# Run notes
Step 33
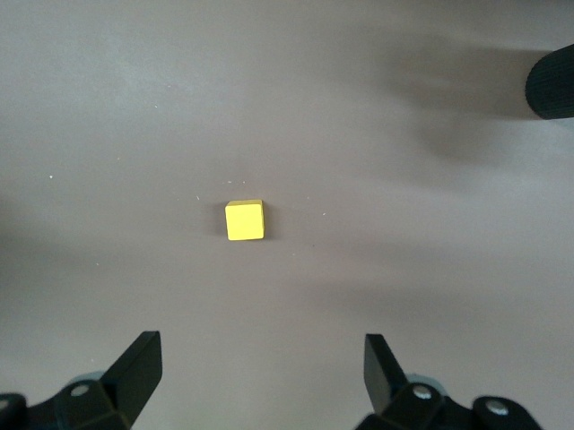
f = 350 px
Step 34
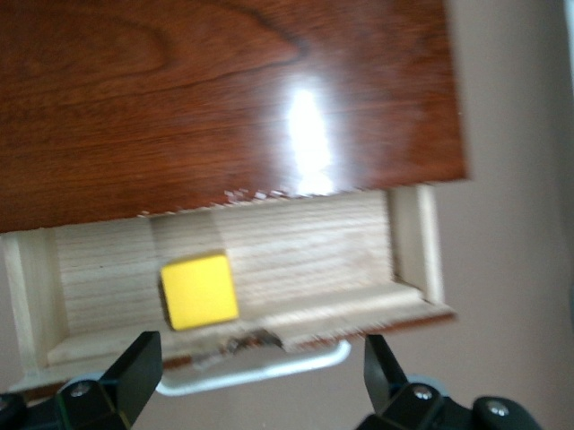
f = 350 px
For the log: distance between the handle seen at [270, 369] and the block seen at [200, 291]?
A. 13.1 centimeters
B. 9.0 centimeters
B

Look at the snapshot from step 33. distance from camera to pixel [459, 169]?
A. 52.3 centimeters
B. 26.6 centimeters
A

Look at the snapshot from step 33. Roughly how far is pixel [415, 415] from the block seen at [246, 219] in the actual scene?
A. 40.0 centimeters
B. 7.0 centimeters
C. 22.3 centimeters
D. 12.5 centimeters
A

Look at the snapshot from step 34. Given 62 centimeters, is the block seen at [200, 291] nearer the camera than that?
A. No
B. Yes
B

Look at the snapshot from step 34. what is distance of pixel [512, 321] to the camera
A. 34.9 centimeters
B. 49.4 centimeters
B

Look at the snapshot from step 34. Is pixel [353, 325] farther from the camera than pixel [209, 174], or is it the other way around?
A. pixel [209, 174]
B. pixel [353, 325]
B

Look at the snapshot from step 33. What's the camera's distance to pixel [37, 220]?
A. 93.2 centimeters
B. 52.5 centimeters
B

